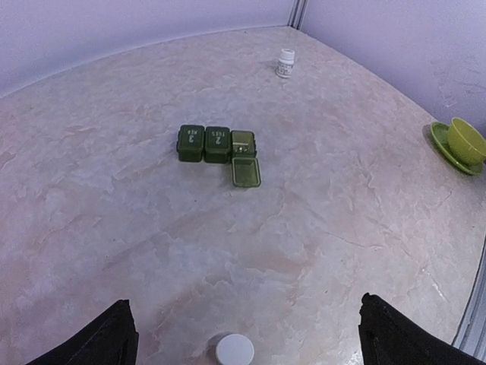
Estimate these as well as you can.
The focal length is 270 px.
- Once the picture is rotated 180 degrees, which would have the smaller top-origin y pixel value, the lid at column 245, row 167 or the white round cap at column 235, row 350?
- The white round cap
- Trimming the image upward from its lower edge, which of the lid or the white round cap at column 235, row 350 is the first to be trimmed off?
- The white round cap
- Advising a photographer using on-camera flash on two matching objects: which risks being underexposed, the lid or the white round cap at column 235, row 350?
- The lid
